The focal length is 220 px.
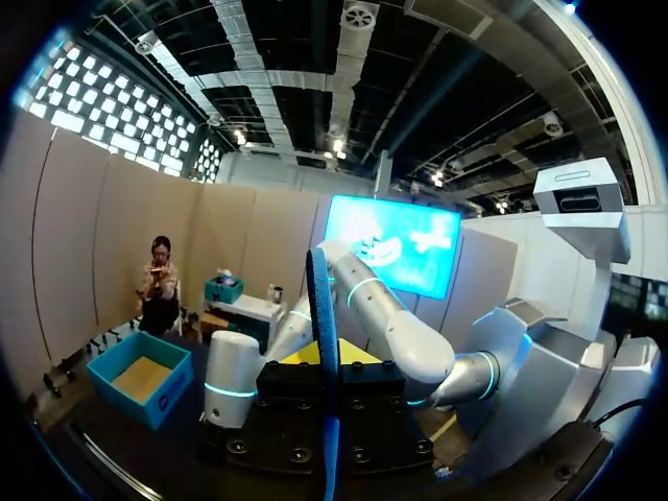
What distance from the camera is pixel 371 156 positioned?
22.205ft

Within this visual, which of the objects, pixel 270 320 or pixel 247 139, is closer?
pixel 270 320

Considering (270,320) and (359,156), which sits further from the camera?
(359,156)

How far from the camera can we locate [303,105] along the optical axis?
4727 mm

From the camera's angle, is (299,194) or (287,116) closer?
(299,194)

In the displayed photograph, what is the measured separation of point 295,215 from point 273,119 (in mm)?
4434

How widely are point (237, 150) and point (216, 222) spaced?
6632 mm

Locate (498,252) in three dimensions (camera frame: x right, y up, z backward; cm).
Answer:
(189.9, 4.3, -200.4)

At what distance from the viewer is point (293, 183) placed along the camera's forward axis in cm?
748.3

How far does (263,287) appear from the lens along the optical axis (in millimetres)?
2377

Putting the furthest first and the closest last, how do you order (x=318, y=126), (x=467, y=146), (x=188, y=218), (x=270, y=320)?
(x=318, y=126), (x=467, y=146), (x=188, y=218), (x=270, y=320)

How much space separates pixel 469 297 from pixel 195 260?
337.5 centimetres

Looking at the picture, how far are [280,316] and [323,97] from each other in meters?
4.926

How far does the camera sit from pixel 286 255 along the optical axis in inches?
91.64

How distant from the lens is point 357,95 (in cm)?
404.5

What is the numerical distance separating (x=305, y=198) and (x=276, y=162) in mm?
6168

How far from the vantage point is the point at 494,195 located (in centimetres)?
605.3

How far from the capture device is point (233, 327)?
1.810m

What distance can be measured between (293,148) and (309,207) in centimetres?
569.7

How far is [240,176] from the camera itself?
7.527 m

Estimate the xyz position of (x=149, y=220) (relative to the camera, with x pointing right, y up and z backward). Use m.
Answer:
(-2.090, 0.402, -1.866)

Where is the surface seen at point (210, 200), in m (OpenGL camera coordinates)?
(-1.561, 0.703, -2.461)

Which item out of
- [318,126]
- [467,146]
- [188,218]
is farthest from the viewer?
[318,126]
